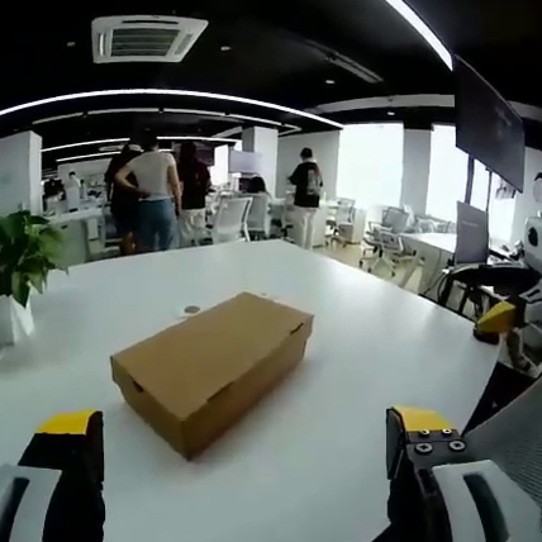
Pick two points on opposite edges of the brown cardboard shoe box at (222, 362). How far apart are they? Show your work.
Physical size ~ 16.6 cm
Opposite edges: (186, 320), (256, 402)
Size in the image = sqrt((256 - 186)**2 + (402 - 320)**2) = 108 px
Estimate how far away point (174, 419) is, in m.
0.255
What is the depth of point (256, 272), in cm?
91.9
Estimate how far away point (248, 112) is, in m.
5.282
